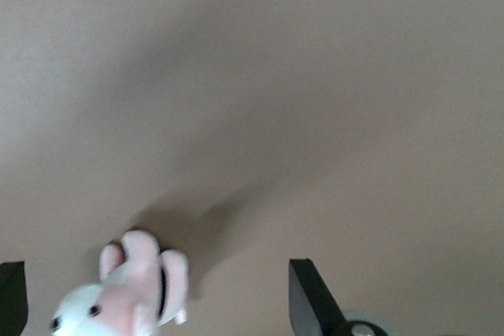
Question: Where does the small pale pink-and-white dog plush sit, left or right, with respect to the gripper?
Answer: Left.

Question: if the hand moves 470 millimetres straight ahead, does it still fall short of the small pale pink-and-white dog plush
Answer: No.

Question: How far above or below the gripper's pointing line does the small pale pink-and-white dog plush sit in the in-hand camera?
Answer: Down by 195 millimetres.

